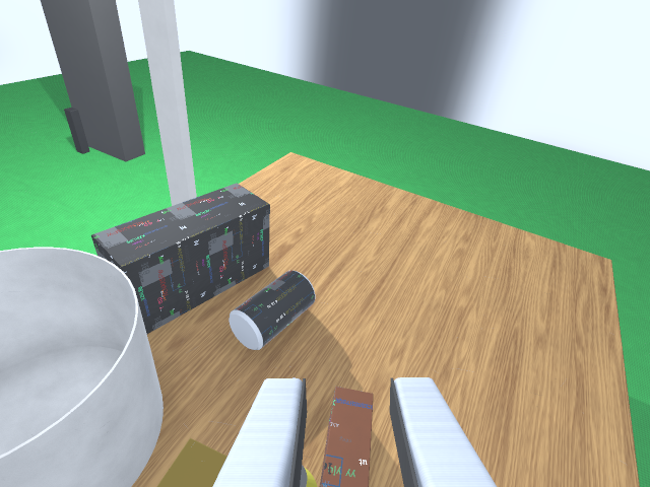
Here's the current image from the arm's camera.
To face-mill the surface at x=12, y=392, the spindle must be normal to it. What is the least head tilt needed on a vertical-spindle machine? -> 0 deg
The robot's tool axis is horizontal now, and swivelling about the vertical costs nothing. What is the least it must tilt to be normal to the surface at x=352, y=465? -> 90 deg
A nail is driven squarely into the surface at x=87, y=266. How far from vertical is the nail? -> 90 deg
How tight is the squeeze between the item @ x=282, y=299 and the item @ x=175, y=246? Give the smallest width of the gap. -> 6.6 centimetres
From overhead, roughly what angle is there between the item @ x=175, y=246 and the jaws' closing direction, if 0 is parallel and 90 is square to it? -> 48 deg
